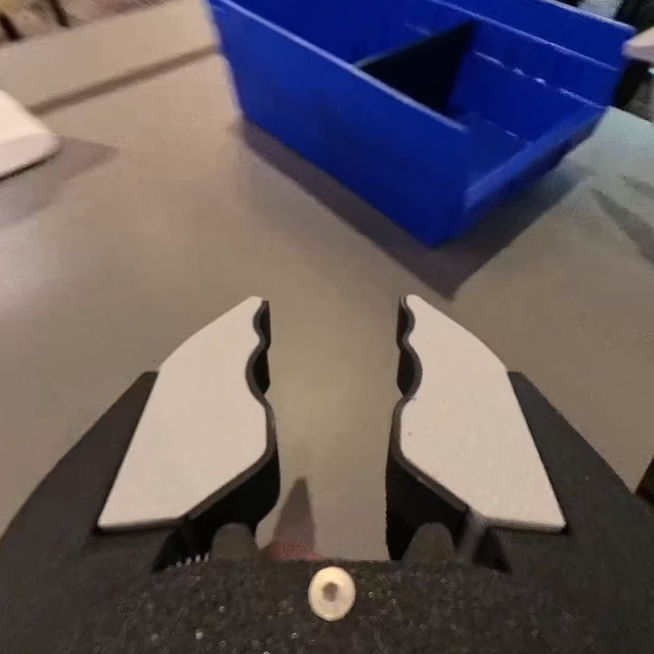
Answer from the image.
Give me the range from the camera to the spot at pixel 549,202. Tell me briefly.
Answer: Roughly 331 millimetres.
am i right that the spot at pixel 69,88 is further from camera than the spot at pixel 332,127
True or false?
Answer: True
Now find how far the spot at pixel 69,88 is from the spot at pixel 549,202. Tell me briefly.
Answer: Just about 509 millimetres.
